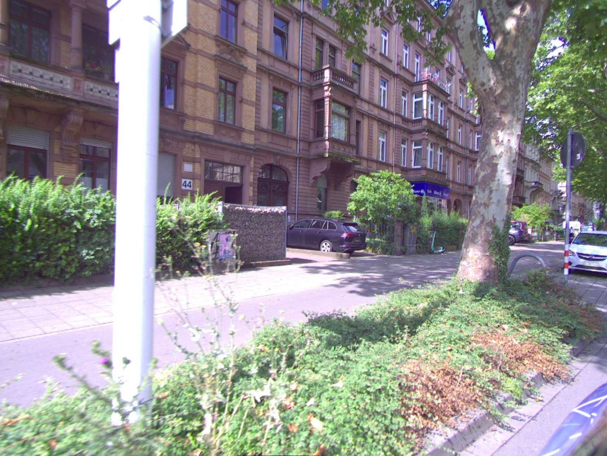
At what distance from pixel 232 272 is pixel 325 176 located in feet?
45.5

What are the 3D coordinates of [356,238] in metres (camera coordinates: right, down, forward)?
(2.06, 0.40, 14.93)

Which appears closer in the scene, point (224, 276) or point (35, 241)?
point (35, 241)

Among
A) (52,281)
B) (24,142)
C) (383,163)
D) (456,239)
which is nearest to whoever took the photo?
(52,281)

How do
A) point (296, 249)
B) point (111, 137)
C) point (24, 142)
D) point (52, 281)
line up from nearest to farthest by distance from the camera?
point (52, 281) → point (24, 142) → point (111, 137) → point (296, 249)

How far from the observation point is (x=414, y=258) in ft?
49.8

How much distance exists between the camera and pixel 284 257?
1355 cm

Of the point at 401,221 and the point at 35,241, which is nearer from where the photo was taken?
the point at 35,241

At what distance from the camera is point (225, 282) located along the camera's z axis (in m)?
8.05

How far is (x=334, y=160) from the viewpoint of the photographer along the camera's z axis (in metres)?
21.5

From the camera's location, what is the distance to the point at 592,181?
51735 millimetres

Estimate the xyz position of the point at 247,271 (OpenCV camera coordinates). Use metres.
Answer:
(-1.43, 1.07, 9.63)

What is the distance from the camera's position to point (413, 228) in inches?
663

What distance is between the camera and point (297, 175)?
66.7 ft

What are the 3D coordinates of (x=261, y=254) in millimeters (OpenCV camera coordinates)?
(-1225, 738, 10935)

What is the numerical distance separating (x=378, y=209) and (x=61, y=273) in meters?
14.3

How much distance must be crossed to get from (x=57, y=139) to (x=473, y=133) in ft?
134

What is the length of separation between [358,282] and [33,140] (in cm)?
1055

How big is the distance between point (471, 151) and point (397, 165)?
17.0 meters

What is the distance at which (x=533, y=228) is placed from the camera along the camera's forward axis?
36.5m

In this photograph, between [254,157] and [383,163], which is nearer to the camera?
[254,157]

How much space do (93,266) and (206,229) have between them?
2688mm

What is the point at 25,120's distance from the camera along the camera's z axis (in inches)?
423
